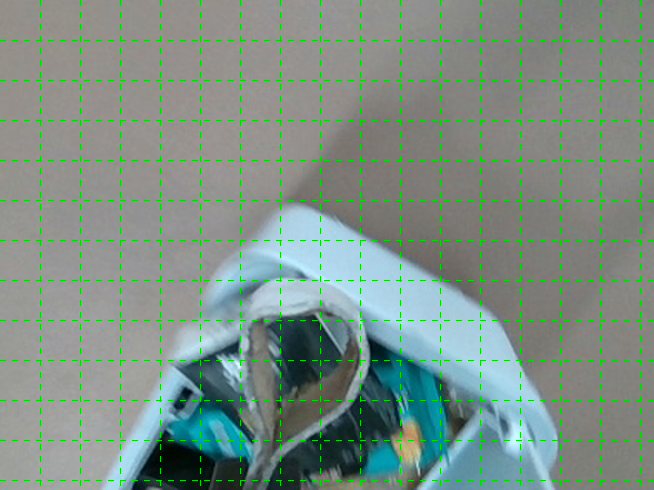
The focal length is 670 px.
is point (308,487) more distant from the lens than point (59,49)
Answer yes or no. No
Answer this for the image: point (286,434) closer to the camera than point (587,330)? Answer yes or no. Yes
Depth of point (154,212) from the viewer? ~36.7cm
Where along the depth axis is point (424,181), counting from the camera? ~35.1cm
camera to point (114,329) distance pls ~38.9cm
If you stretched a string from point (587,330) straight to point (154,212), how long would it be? ~24.6cm
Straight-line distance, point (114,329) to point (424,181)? ~19.9cm
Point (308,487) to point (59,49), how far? ~25.4cm
